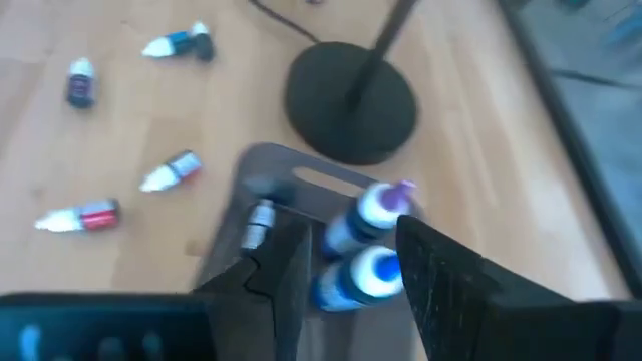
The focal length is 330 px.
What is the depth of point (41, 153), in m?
0.257
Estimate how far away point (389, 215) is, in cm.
20.6
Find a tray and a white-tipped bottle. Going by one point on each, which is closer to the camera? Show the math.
Tray: pixel (366, 334), depth: about 26.6 cm
White-tipped bottle: pixel (359, 281), depth: about 19.1 cm
Compare the depths: 19.1 < 26.6
Closer to the camera: white-tipped bottle
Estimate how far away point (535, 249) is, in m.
0.354
